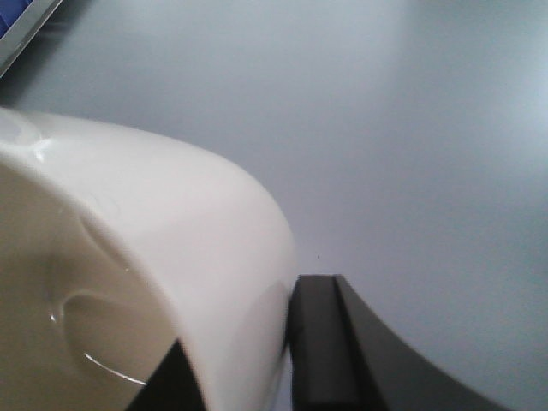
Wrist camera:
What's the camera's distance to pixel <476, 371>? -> 96.1 centimetres
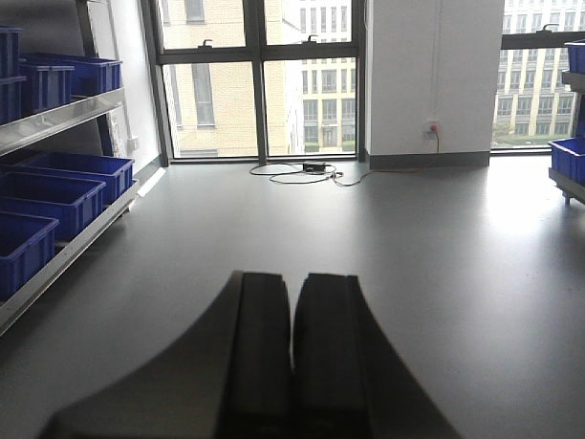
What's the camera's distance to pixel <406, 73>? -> 329.5 centimetres
